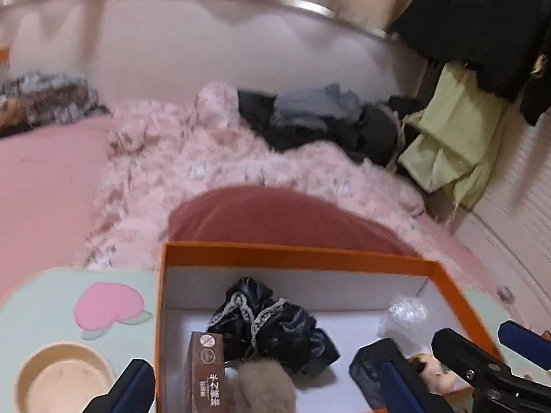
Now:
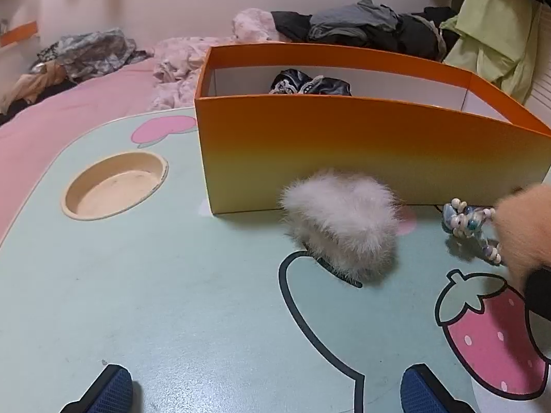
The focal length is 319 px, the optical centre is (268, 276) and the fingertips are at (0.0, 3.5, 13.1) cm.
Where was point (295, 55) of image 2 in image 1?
[255, 256]
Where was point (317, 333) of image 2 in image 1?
out of view
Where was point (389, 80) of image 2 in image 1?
[348, 280]
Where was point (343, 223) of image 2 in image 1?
out of view
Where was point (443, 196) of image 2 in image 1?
out of view
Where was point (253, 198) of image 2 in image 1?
out of view
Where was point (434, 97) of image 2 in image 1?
[391, 291]
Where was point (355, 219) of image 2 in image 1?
out of view
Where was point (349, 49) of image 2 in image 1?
[315, 253]
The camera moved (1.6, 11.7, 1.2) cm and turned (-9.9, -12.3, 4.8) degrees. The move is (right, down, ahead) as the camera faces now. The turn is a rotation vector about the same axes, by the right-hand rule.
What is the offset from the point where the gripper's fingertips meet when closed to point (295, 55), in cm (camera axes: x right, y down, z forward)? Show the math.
Match in image 1: (255, 256)
Lens distortion: too large to triangulate
Depth ≈ 20.0 cm
Right of the camera ≈ 2.1 cm
Down from the camera ≈ -16.9 cm
Offset = (right, down, depth) − fingertips = (2.1, -16.9, 20.0) − (0.0, 3.5, 13.1) = (2.1, -20.4, 6.9) cm
If I closed now, would that point be between the fingertips? no
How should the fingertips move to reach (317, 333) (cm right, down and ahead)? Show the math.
Match in image 1: out of view, so can't triangulate
Depth ≈ 12.6 cm
Right of the camera = (x − centre x) × depth / focal length = (317 − 268) × 12.6 / 319 = 1.9 cm
Down from the camera = (y − centre y) × depth / focal length = (333 − 276) × 12.6 / 319 = 2.3 cm
Offset = (right, down, depth) − fingertips = (1.9, 2.3, 12.6) − (0.0, 3.5, 13.1) = (1.9, -1.2, -0.5) cm
If I closed now, would that point be between the fingertips? maybe
